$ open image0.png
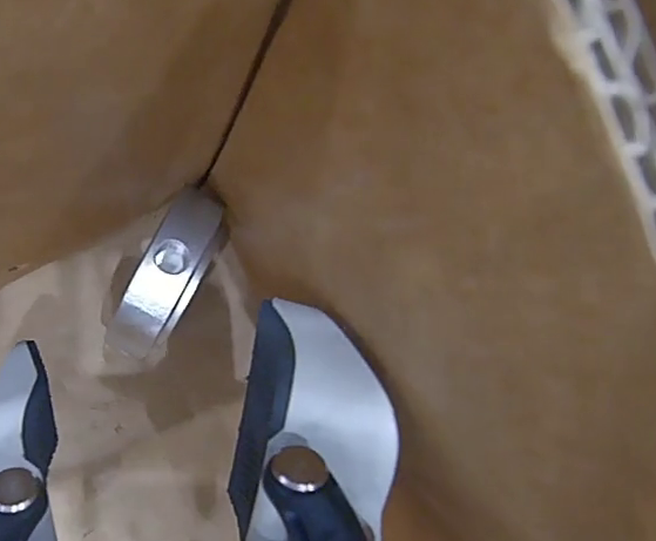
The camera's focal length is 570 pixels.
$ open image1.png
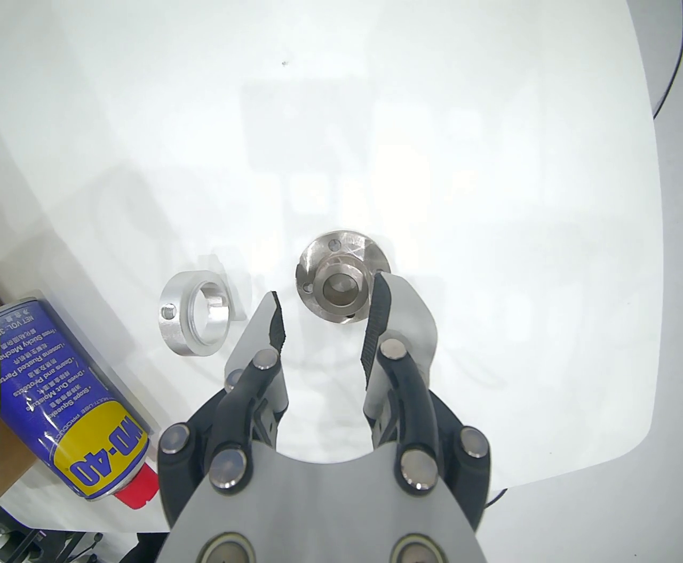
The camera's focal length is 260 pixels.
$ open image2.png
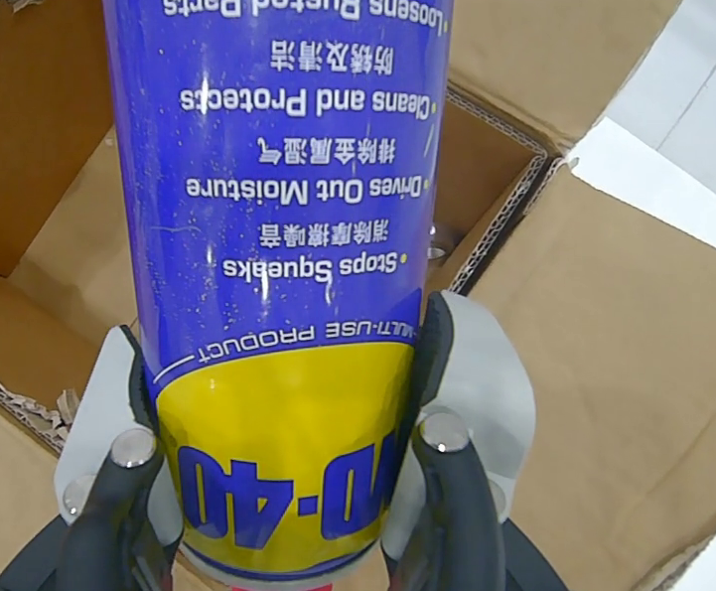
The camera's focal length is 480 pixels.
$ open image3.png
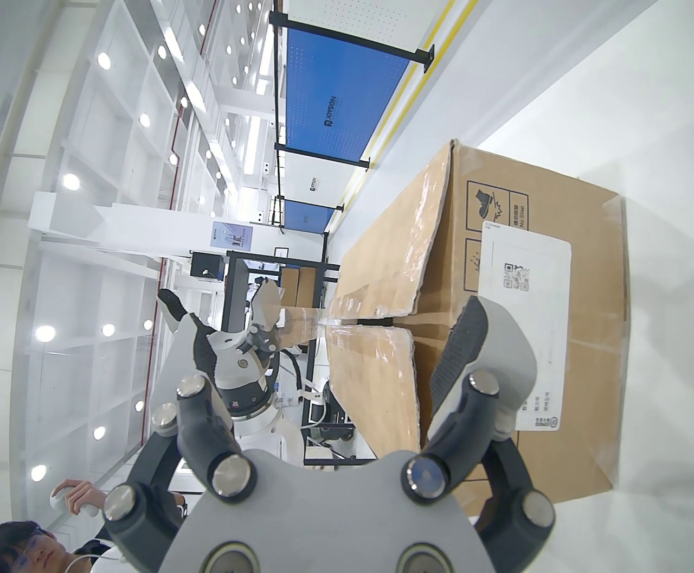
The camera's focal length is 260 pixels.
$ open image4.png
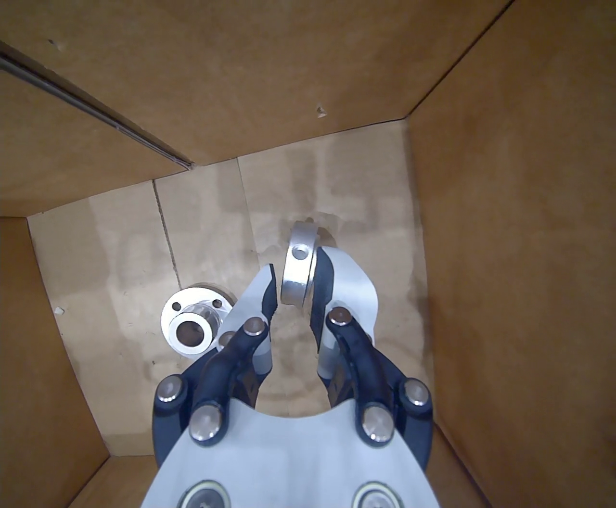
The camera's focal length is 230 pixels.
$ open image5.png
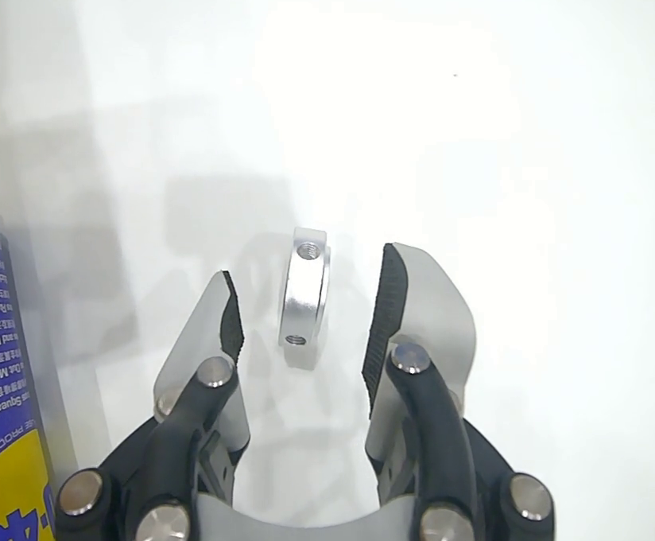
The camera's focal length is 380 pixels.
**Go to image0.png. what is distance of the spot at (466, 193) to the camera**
Depth: 67 millimetres.

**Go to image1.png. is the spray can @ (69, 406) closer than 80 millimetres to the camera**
nope

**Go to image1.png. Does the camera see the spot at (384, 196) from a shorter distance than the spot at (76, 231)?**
yep

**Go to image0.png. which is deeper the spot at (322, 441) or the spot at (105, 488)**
That's the spot at (105, 488).

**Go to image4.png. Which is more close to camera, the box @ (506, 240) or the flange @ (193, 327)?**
The box is closer.

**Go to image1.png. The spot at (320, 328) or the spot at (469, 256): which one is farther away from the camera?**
the spot at (320, 328)

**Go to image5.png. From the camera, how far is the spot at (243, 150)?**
Close to 186 millimetres.

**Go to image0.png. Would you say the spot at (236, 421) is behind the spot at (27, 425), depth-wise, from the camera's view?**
yep

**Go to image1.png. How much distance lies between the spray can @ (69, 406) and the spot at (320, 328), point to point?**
It's about 185 millimetres.

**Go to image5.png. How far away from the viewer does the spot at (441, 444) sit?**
71 millimetres.

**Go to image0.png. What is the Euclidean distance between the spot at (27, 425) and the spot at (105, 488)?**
It comes to 107 millimetres.

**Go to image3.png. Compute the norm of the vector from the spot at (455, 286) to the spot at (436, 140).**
It comes to 1550 millimetres.

